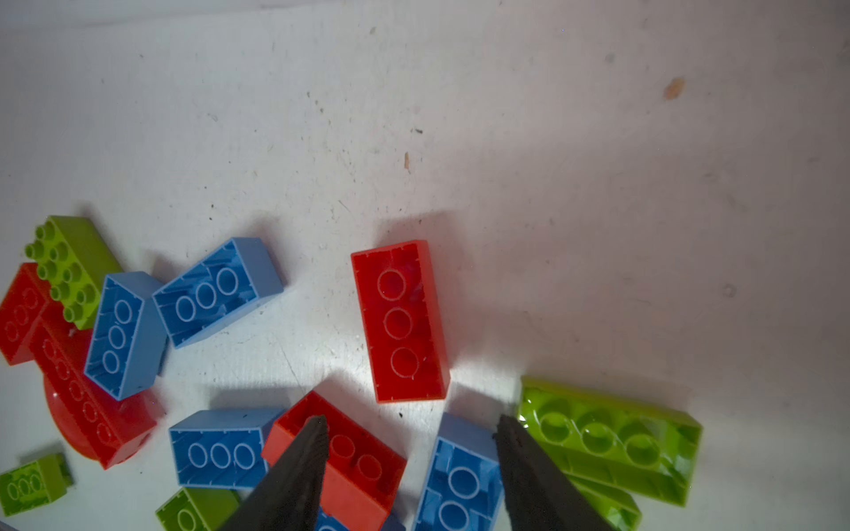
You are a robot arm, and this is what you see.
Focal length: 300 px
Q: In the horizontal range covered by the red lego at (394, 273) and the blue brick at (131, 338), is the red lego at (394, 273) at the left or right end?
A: right
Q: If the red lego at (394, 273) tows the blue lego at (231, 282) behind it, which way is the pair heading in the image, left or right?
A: right
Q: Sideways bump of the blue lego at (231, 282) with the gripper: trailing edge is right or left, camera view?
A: right
